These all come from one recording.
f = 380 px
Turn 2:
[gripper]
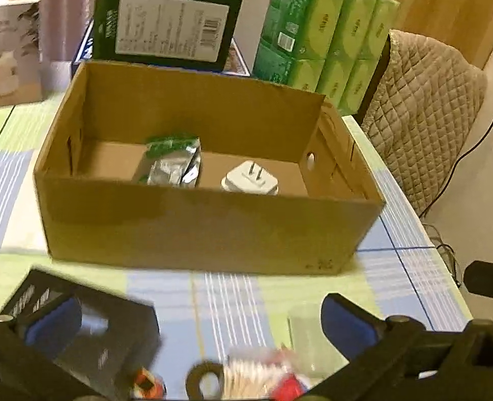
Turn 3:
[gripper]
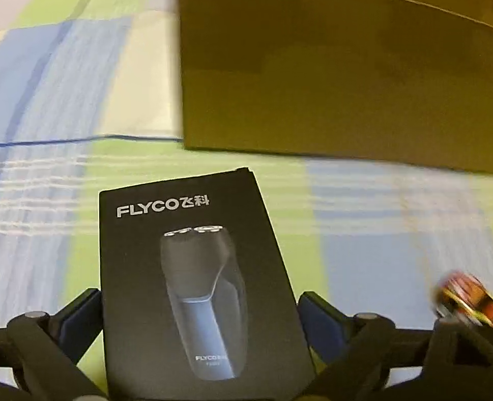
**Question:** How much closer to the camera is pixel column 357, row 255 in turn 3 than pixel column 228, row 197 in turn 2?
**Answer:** 3.9 in.

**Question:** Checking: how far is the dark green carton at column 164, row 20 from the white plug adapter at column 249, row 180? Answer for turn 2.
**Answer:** Approximately 9.7 in.

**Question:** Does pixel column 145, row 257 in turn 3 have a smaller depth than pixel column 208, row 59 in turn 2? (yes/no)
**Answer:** Yes.

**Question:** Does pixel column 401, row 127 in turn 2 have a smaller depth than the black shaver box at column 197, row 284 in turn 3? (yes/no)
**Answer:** No.

